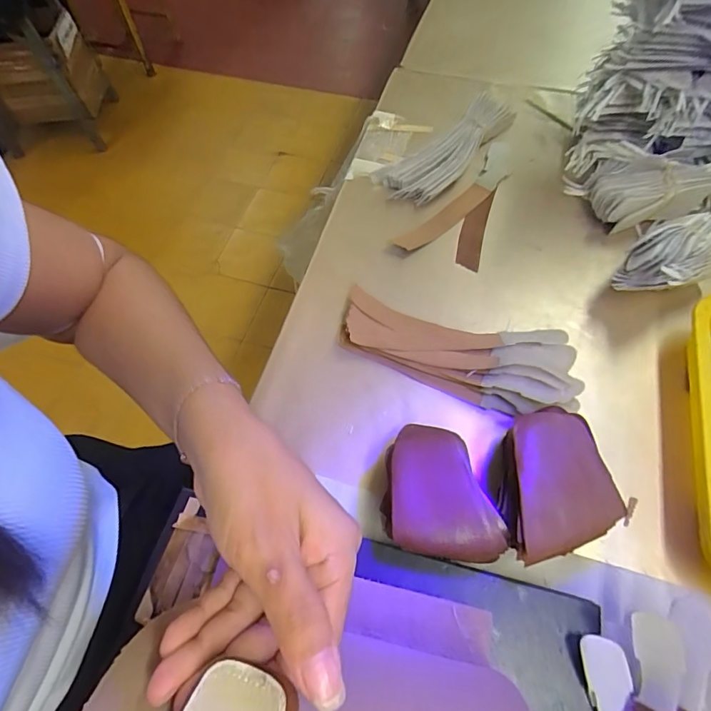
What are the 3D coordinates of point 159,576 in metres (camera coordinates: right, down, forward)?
(-0.136, 0.153, 0.313)

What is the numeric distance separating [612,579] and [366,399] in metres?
0.227

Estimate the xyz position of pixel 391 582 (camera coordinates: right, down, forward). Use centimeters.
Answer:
(2.4, 15.2, 30.3)

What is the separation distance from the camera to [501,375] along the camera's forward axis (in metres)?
0.381

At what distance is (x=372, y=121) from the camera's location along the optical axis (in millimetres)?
580

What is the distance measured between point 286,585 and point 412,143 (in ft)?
1.748

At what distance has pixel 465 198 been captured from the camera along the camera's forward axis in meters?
0.511

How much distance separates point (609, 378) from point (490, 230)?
19.7 cm

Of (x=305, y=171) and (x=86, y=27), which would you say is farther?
(x=86, y=27)

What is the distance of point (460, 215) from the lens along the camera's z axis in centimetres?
50.6

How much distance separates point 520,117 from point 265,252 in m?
0.909

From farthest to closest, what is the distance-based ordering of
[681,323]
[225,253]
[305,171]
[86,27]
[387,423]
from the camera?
[86,27], [305,171], [225,253], [681,323], [387,423]

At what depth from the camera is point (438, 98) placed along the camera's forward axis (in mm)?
680

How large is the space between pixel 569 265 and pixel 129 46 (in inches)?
82.68

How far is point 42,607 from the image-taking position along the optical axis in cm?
19.4

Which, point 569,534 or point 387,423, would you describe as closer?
point 569,534

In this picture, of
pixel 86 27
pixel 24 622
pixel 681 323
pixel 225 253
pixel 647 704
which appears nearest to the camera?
pixel 24 622

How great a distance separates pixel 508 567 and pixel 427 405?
139mm

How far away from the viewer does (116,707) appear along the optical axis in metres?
0.183

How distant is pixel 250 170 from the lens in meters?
1.643

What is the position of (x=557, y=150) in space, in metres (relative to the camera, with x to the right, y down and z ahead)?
(0.248, -0.251, 0.554)

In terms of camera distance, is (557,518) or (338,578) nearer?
(338,578)

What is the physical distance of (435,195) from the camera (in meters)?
0.511
